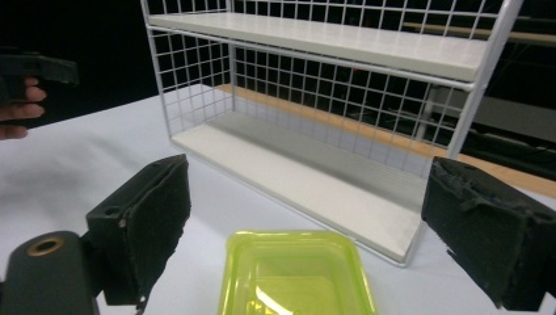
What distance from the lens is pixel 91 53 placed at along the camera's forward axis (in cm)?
73.6

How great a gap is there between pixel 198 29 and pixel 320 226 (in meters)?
0.277

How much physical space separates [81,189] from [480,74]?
454 millimetres

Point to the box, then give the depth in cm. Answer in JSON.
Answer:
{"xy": [297, 273], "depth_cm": 26.3}

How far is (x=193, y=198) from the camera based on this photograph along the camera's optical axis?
37.3 cm

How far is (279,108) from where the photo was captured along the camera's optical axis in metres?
0.617

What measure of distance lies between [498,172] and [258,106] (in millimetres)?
448

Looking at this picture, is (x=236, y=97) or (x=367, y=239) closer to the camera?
(x=367, y=239)

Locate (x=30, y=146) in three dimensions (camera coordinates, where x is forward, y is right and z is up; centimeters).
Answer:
(46.7, -40.7, 1.8)

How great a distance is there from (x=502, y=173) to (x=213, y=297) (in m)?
0.466

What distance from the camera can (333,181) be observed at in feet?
1.269

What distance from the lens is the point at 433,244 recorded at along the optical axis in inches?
12.36

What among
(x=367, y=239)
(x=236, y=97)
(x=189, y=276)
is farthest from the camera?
(x=236, y=97)

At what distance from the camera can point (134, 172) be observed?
41.7 cm

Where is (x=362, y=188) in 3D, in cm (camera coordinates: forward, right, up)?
(37.5, 11.2, -4.1)

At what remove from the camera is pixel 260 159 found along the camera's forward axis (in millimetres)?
430

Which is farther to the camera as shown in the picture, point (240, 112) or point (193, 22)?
point (240, 112)

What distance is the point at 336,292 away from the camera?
0.825 feet
